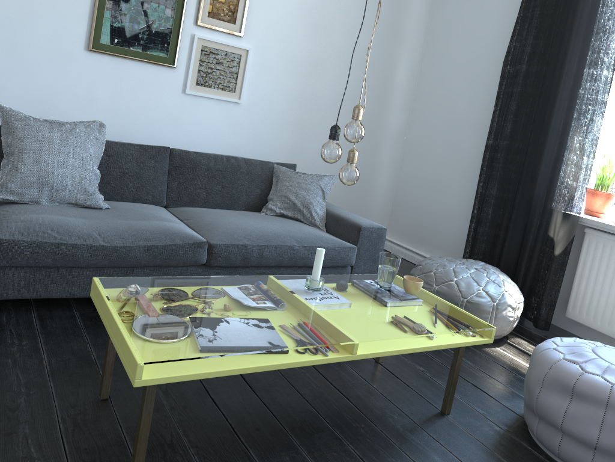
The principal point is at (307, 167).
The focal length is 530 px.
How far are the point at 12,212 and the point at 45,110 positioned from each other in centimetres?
96

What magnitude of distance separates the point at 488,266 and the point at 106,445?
2401mm

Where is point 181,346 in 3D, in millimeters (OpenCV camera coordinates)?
(-2480, 3504, 10374)

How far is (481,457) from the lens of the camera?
6.20ft

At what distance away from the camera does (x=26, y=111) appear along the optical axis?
316 centimetres

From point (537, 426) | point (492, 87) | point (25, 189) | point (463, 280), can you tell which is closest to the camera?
point (537, 426)

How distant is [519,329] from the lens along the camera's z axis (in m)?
3.33

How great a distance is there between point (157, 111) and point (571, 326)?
3093 millimetres

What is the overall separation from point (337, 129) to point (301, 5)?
2.46 metres

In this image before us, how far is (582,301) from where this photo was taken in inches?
131

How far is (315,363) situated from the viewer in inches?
63.8

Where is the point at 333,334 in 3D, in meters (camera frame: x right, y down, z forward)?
(0.51, 3.30, 10.52)

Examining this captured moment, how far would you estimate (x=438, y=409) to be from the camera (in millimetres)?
2169

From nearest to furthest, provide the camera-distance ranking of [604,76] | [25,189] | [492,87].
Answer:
[25,189] → [604,76] → [492,87]

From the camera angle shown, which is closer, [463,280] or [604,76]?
[463,280]

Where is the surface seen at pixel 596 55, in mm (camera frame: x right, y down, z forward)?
(1783, -691, 3260)

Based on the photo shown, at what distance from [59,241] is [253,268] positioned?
0.99 meters

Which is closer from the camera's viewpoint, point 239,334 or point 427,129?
point 427,129

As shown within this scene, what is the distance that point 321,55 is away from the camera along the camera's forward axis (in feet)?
13.7

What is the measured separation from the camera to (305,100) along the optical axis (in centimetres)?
417

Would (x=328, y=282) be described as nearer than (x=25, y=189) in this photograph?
No

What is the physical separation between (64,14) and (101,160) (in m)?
0.93

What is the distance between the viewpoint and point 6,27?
3034mm
